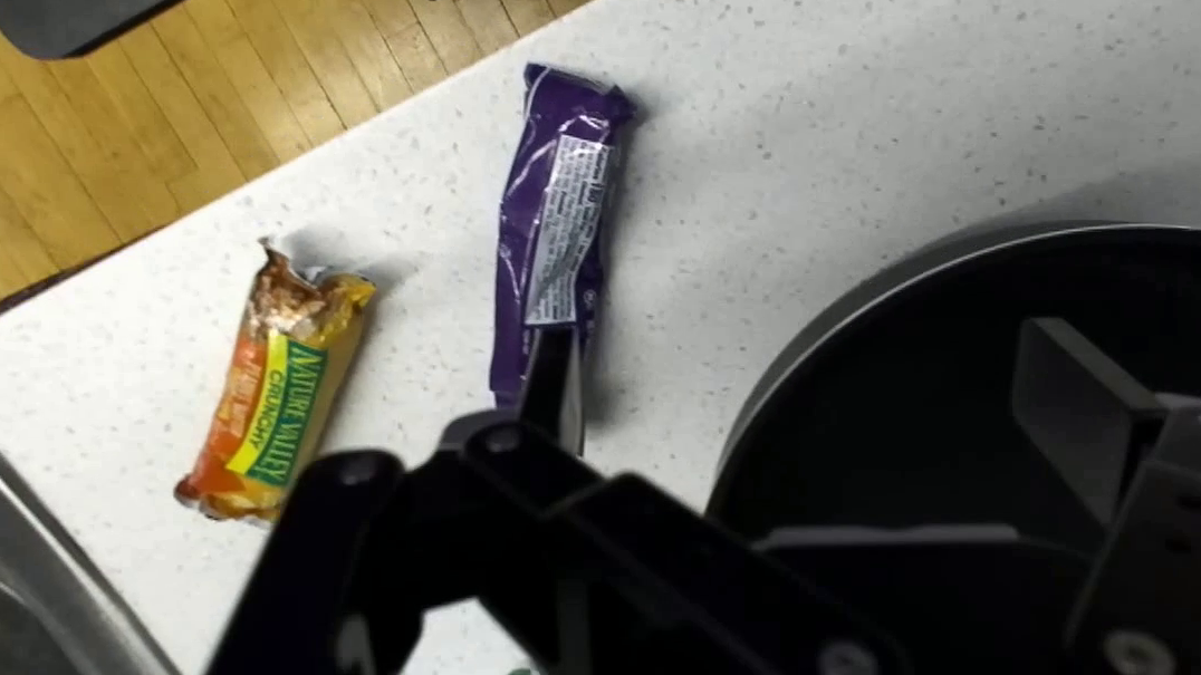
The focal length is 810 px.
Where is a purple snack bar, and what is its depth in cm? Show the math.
Position in the image: (575, 109)
Endpoints: (499, 233), (598, 251)
Size in pixels = √((598 - 499)² + (251 - 233)²) = 101 px
Real size ≈ 3.7 cm
Depth = focal length × real size / size in pixels = 810 × 3.7 / 101 = 29.7 cm
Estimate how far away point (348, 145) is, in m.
0.314
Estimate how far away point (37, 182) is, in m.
1.224
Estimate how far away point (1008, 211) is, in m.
0.309
